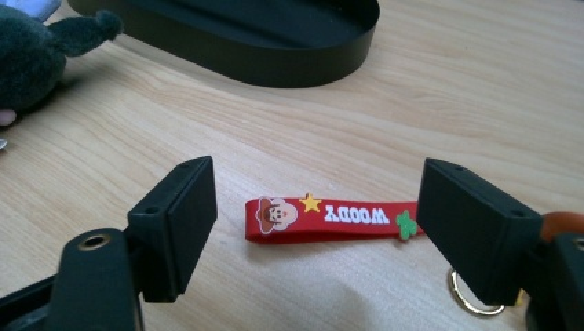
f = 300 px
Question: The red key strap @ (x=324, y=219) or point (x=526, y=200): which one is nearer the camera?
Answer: red key strap @ (x=324, y=219)

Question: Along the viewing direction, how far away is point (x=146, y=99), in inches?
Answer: 7.5

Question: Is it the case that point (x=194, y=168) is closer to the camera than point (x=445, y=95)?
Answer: yes

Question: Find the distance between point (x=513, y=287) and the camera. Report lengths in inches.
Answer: 2.8

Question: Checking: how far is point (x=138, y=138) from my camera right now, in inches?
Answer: 6.7

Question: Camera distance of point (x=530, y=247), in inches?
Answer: 2.6

